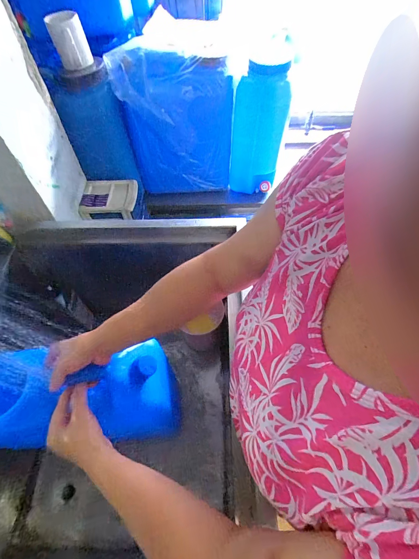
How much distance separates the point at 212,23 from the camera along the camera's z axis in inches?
42.87

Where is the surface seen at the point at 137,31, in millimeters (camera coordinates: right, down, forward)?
(-260, -897, 1017)

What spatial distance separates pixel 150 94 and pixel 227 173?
0.364 m

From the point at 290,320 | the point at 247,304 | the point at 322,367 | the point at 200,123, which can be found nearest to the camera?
the point at 322,367

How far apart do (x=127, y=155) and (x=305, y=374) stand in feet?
2.848

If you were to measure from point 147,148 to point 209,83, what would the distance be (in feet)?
0.844

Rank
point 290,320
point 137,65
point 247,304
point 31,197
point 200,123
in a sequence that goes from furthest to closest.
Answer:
1. point 200,123
2. point 137,65
3. point 31,197
4. point 247,304
5. point 290,320

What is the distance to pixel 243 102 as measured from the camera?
0.827 m

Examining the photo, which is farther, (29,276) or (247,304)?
(29,276)

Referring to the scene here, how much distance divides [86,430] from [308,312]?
0.355m

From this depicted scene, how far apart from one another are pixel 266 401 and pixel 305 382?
59 millimetres

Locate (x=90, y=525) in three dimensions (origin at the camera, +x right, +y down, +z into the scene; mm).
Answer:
(-292, 603, 688)

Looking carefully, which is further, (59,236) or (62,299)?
(62,299)

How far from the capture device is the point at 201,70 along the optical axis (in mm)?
752

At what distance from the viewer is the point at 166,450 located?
719mm

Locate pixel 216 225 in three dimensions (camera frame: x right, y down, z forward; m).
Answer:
(0.015, -0.128, 0.666)

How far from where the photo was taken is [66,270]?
0.736 m

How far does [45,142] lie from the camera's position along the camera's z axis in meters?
0.684

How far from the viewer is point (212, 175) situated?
1014 mm

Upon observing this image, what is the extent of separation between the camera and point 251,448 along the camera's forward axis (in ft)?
0.901

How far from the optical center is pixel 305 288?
25.8 centimetres

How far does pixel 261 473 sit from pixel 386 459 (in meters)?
0.140

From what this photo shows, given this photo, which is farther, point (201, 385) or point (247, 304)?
point (201, 385)
